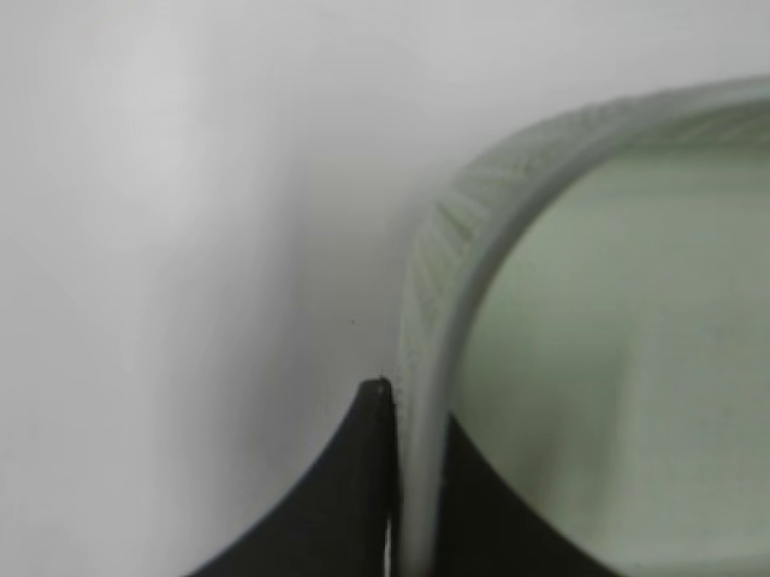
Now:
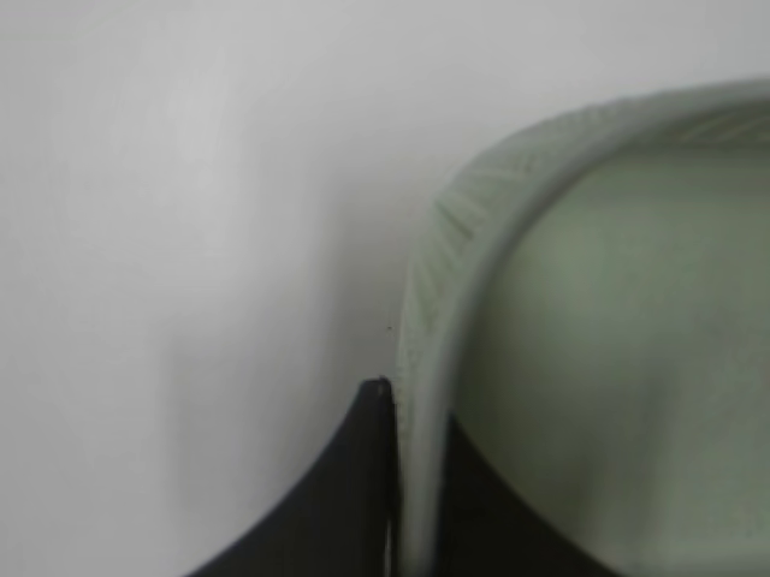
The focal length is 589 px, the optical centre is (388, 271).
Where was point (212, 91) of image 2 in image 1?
[229, 133]
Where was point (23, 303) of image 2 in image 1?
[70, 292]
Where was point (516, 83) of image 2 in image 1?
[463, 137]
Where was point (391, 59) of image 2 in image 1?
[370, 114]
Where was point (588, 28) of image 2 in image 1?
[518, 99]
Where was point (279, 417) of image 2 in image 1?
[270, 384]
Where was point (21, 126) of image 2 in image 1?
[74, 154]
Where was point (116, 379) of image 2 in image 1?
[142, 353]
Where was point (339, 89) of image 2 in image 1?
[329, 135]
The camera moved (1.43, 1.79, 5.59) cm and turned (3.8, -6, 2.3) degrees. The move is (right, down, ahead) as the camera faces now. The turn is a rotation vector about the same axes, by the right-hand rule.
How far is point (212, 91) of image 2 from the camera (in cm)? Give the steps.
Same point in image 1: (229, 133)
Lens distortion: small
Without the rotation = (229, 133) rotated by (-3.8, 6, -2.3) degrees = (291, 181)
Parallax in y = 181 - 91 = 90 px
Pixels from centre = 181 - 271 = -90 px
Depth = (focal length × move down - pixels from centre × move ahead) / parallax = (589 × 1.79 - (-90) × 5.59) / 90 = (1054.31 - (-503.1)) / 90 = 1557.41 / 90 = 17.3 cm
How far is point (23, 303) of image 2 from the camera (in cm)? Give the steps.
Same point in image 1: (70, 292)
Lens distortion: small
Without the rotation = (70, 292) rotated by (-3.8, 6, -2.3) degrees = (146, 340)
Parallax in x = 146 - 23 = 123 px
Pixels from centre = 146 - 388 = -242 px
Depth = (focal length × move right - pixels from centre × move ahead) / parallax = (589 × 1.43 - (-242) × 5.59) / 123 = (842.27 - (-1352.78)) / 123 = 2195.05 / 123 = 17.8 cm
